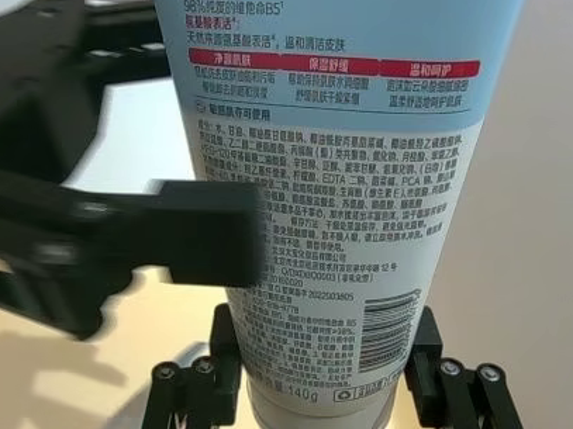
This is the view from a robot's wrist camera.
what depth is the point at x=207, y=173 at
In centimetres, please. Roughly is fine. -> 11 cm
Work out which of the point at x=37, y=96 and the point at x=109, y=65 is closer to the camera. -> the point at x=37, y=96
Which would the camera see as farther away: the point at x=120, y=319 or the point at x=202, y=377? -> the point at x=120, y=319
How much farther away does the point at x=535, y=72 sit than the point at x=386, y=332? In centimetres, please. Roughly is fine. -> 21 cm
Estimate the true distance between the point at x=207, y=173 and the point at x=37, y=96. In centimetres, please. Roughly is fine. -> 4 cm
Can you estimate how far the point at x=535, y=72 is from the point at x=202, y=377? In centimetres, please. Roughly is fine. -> 30 cm
